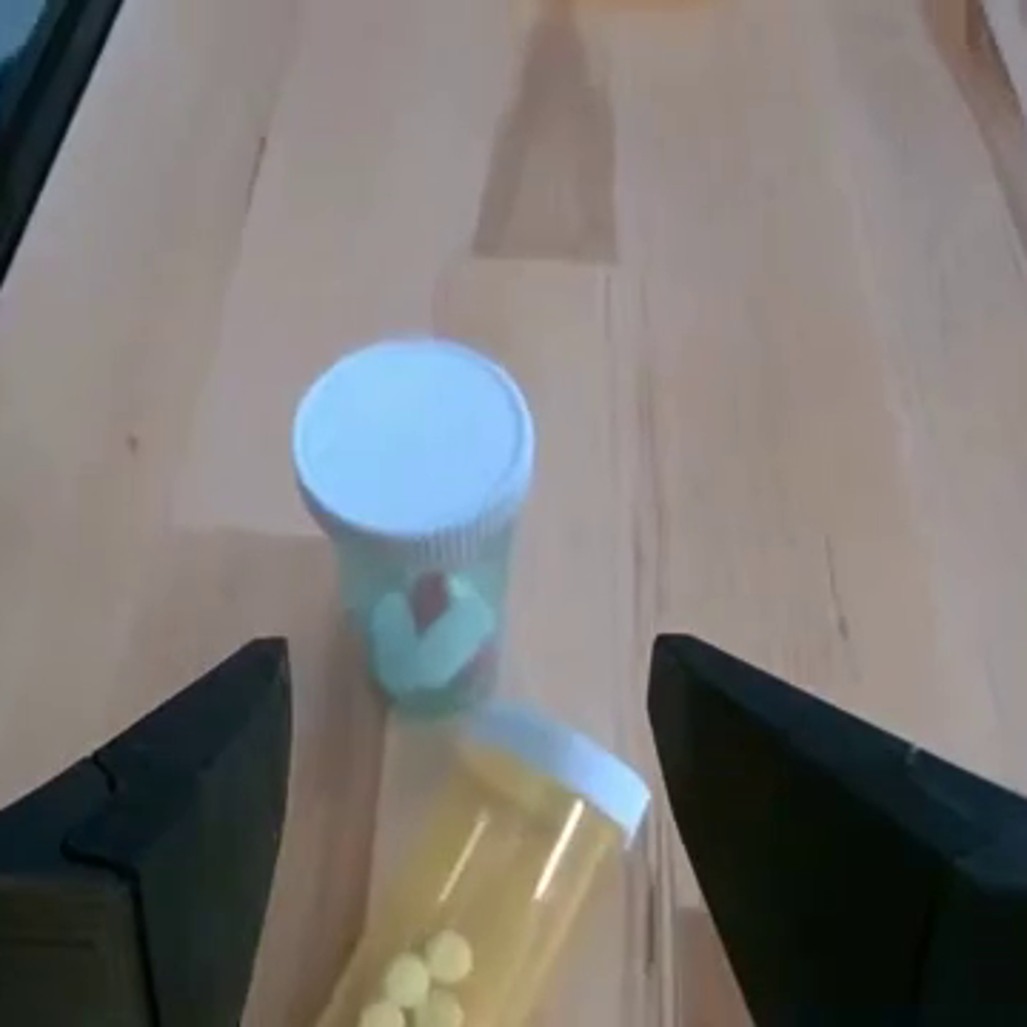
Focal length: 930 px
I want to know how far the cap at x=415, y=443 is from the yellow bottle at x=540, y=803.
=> Around 5.2 cm, point to point.
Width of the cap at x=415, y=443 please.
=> 2.6 cm wide.
